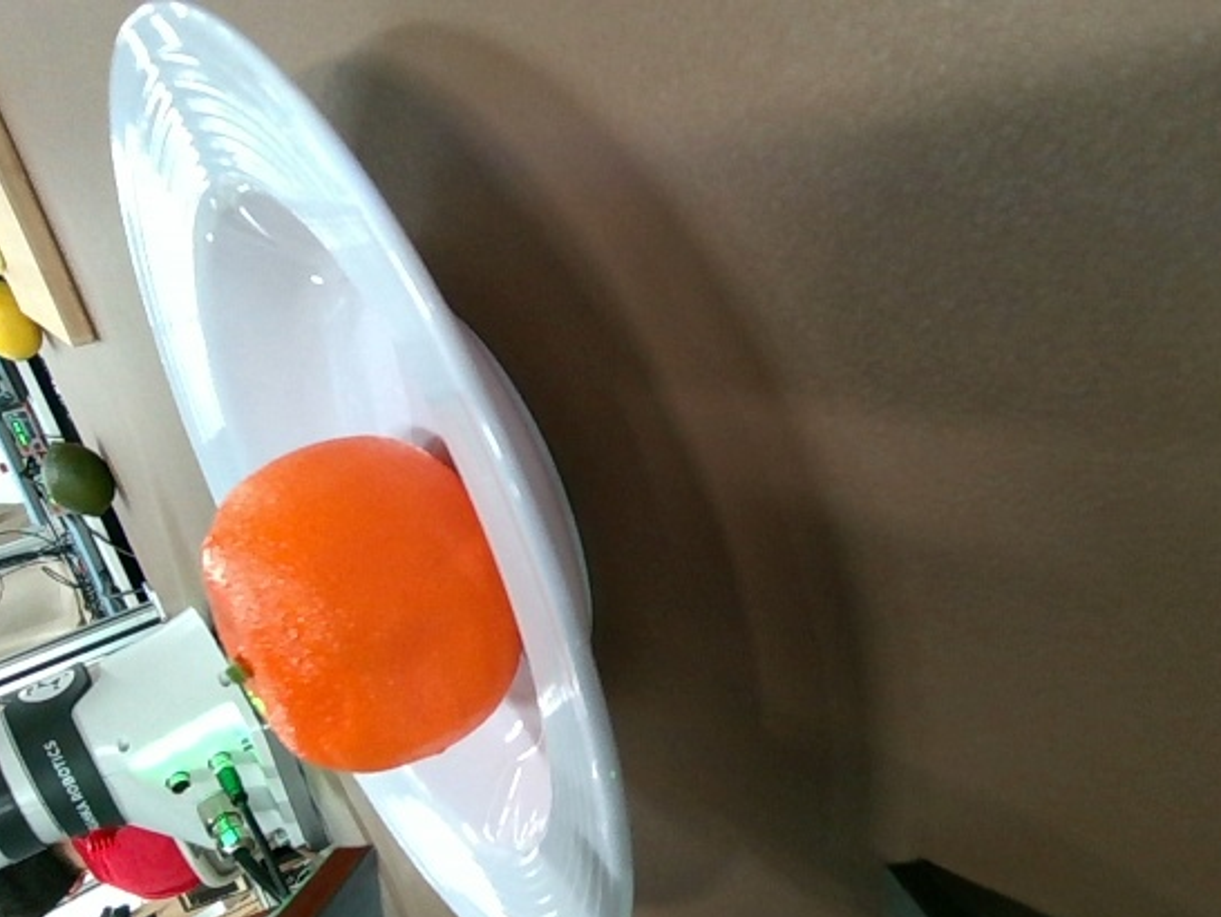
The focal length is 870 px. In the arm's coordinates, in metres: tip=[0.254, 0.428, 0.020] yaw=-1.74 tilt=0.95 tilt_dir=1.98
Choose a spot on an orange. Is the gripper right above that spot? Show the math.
Orange: at (361, 602)
Spot straight below the gripper: (639, 855)
Error right in the image ≈ -0.058 m
Error up in the image ≈ 0.038 m
Image right, in the arm's axes = (cos(yaw), sin(yaw)) = (cos(-1.74), sin(-1.74)) = (-0.168, -0.986)
Image up, in the arm's axes = (-sin(yaw), cos(yaw)) = (0.986, -0.168)
Move = error right × image right + error up × image up = -0.058 × (-0.168, -0.986) + 0.038 × (0.986, -0.168) = (0.047, 0.051) m
Goal = tip + move = (0.254, 0.428) + (0.047, 0.051) = (0.301, 0.479) m
Length of the move = √(0.047² + 0.051²) = 0.069 m
Lined up (within 0.02 m)? 0.069 ≥ 0.02, so no
